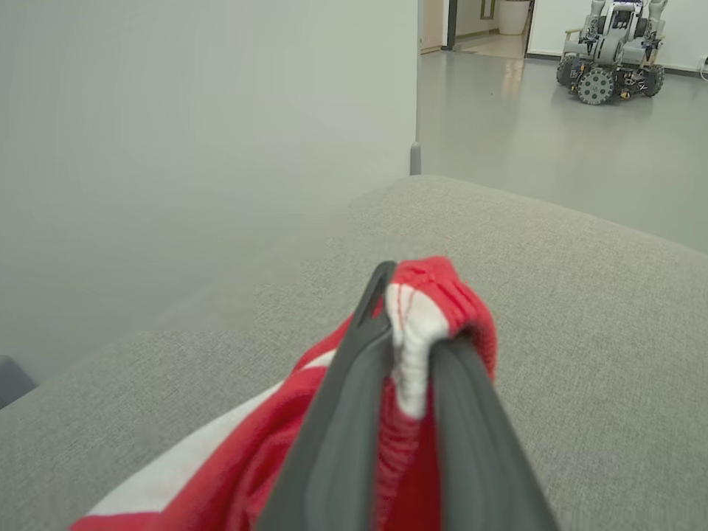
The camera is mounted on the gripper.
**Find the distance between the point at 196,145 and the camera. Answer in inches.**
23.0 inches

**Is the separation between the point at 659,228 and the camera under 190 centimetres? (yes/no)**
yes

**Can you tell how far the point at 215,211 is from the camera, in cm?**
64.9 centimetres

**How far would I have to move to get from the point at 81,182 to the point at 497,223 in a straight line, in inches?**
21.3 inches

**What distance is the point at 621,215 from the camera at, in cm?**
125.8 centimetres

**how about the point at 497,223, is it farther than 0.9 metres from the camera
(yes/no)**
no

